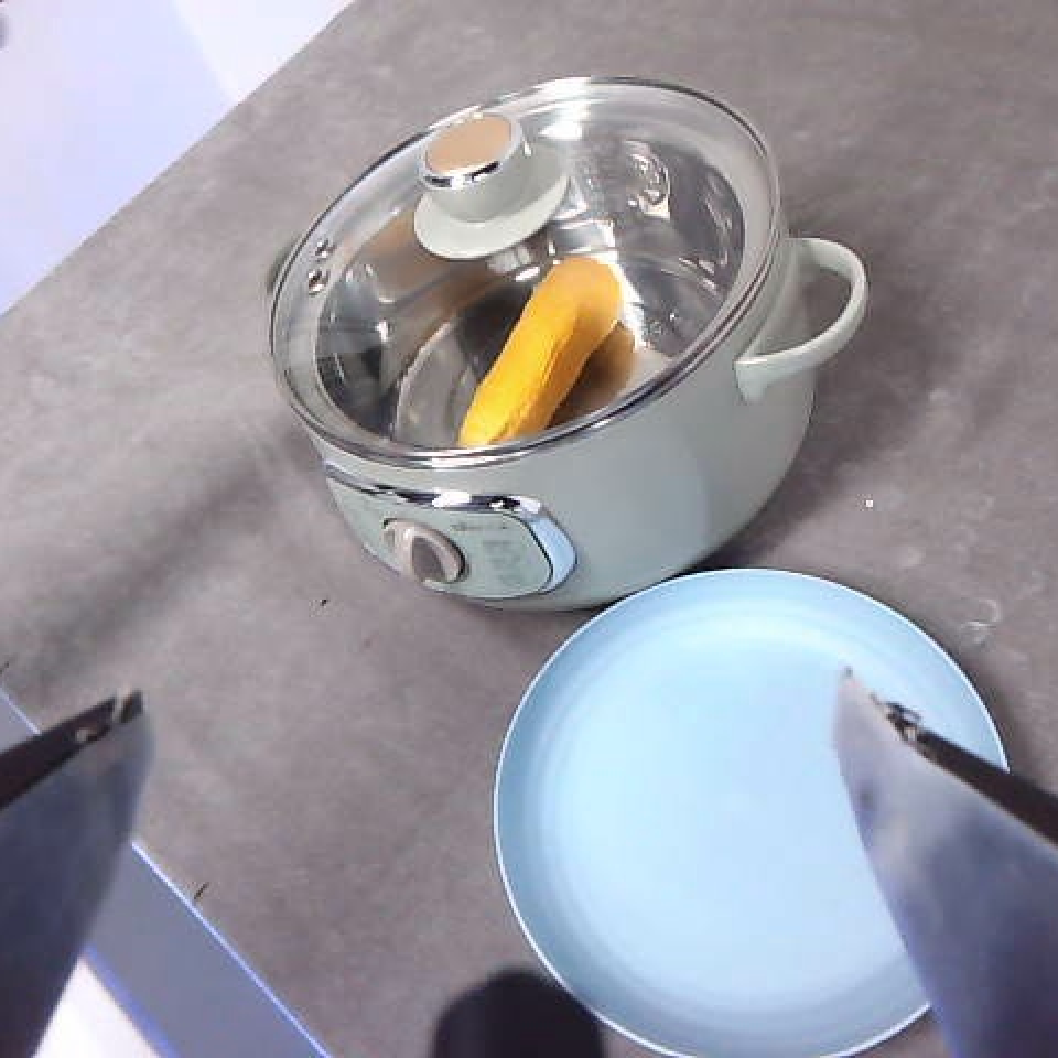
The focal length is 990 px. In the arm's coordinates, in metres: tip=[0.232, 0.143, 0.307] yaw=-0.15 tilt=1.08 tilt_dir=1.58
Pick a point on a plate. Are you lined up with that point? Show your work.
Plate: pixel (748, 816)
Going straight down, the gripper lands: below the picture
Error right in the picture ≈ 0.025 m
Error up in the picture ≈ 0.101 m
Picture right, in the arm's axes = (cos(yaw), sin(yaw)) = (cos(-0.15), sin(-0.15)) = (0.989, -0.149)
Picture up, in the arm's axes = (-sin(yaw), cos(yaw)) = (0.149, 0.989)
Move = error right × picture right + error up × picture up = 0.025 × (0.989, -0.149) + 0.101 × (0.149, 0.989) = (0.040, 0.096) m
Goal = tip + move = (0.232, 0.143) + (0.040, 0.096) = (0.272, 0.239) m
Distance to move = √(0.040² + 0.096²) = 0.104 m
Lined up (within 0.02 m)? 0.104 ≥ 0.02, so no
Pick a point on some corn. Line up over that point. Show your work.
Corn: pixel (541, 355)
Going straight down, the gripper lands: below the picture
Error right in the picture ≈ -0.038 m
Error up in the picture ≈ 0.309 m
Picture right, in the arm's axes = (cos(yaw), sin(yaw)) = (cos(-0.15), sin(-0.15)) = (0.989, -0.149)
Picture up, in the arm's axes = (-sin(yaw), cos(yaw)) = (0.149, 0.989)
Move = error right × picture right + error up × picture up = -0.038 × (0.989, -0.149) + 0.309 × (0.149, 0.989) = (0.008, 0.311) m
Goal = tip + move = (0.232, 0.143) + (0.008, 0.311) = (0.240, 0.454) m
Distance to move = √(0.008² + 0.311²) = 0.311 m
Lined up before the move (within 0.02 m)? 0.311 ≥ 0.02, so no
